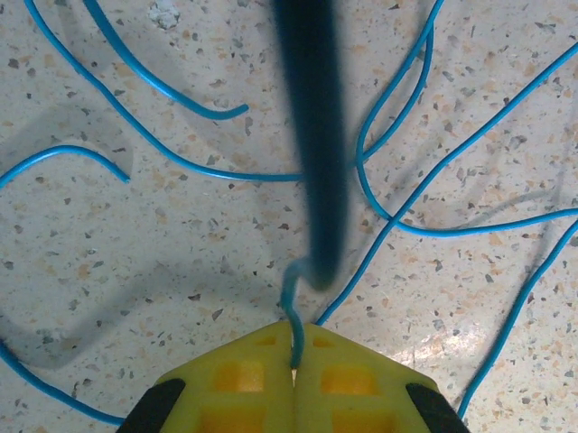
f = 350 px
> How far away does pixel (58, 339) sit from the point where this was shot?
9 cm.
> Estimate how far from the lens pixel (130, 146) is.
9 cm.
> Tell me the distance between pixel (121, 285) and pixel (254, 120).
6 cm.
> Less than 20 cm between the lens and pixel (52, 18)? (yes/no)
Yes.
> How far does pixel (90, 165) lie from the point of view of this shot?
9 cm.
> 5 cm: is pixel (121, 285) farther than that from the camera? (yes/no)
Yes.
